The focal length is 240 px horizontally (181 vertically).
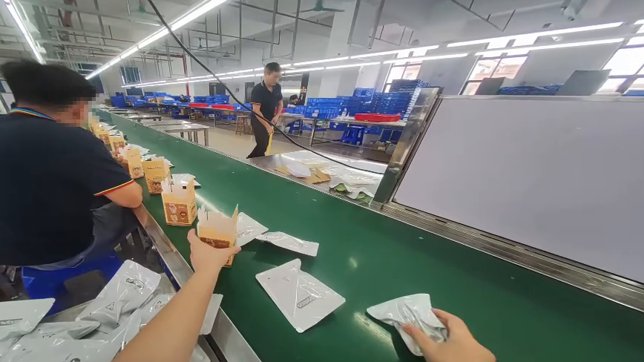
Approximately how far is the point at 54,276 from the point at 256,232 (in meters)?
0.825

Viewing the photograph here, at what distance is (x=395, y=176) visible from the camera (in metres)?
0.867

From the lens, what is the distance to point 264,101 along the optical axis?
8.545ft

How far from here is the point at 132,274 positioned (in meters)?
0.350

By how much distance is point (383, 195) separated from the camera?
3.007 feet

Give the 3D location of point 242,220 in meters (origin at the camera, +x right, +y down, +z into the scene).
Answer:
(-0.211, 0.145, 0.612)

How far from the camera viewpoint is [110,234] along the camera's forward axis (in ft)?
2.289

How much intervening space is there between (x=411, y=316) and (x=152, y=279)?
43.7cm

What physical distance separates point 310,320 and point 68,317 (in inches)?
16.22

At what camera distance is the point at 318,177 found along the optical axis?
1.130 meters

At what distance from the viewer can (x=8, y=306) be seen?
237 millimetres

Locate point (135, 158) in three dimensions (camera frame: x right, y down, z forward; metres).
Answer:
(-0.780, -0.134, 0.825)

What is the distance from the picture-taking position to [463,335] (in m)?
0.383

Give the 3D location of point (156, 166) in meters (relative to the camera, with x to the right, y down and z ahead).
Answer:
(-0.556, -0.070, 0.690)

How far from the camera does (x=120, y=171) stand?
588 mm

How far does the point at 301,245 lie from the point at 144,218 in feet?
1.746

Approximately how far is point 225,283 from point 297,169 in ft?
2.709
